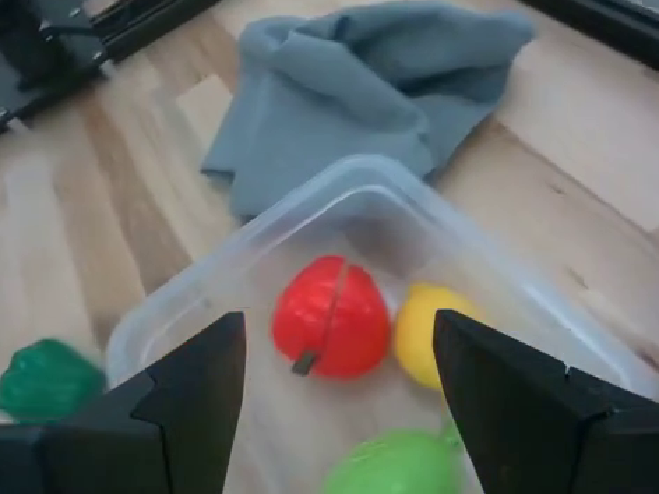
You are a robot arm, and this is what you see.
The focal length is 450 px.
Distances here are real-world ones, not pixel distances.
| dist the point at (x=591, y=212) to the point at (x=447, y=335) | 211mm |
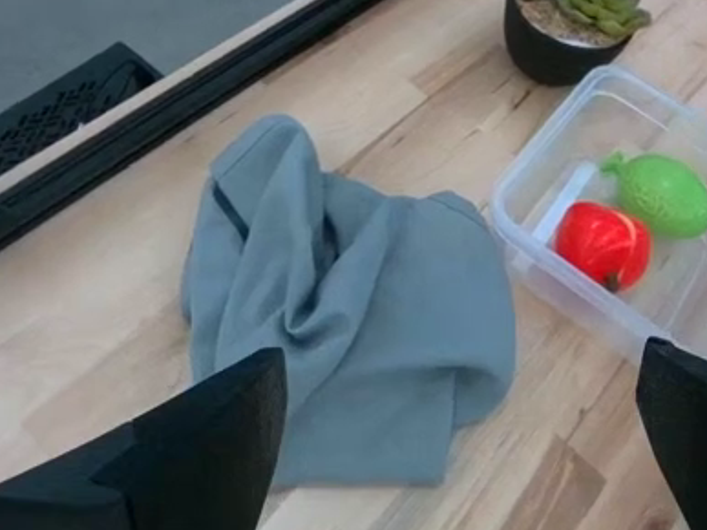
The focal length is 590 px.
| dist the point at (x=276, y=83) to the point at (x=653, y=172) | 279mm |
